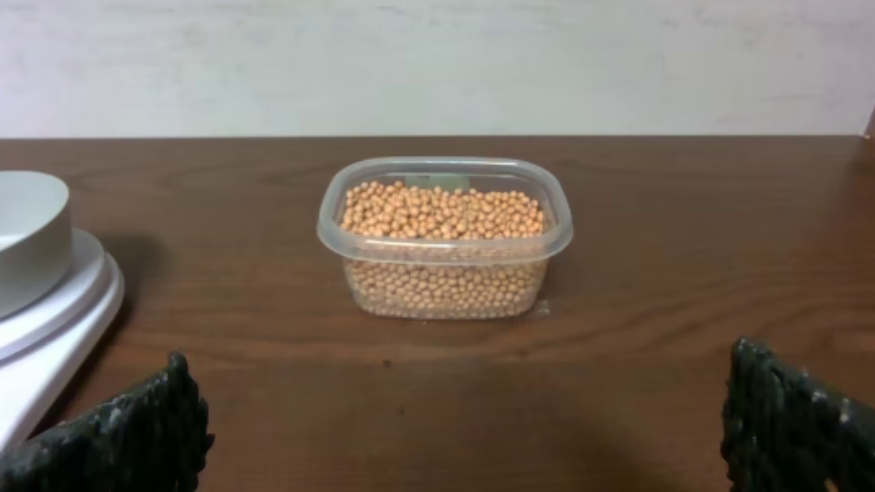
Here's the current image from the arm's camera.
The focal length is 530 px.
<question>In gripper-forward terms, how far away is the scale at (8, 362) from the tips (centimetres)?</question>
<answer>14.7 cm.</answer>
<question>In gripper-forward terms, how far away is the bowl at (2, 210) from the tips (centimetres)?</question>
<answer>22.3 cm.</answer>
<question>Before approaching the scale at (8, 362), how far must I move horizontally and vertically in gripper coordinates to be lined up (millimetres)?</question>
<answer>Left by 235 mm; down by 113 mm.</answer>
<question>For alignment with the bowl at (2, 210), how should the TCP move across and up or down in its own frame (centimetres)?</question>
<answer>Left by 28.0 cm; down by 5.9 cm.</answer>
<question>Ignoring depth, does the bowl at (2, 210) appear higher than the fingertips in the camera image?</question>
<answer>Yes.</answer>
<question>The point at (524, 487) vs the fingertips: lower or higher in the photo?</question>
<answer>Lower.</answer>
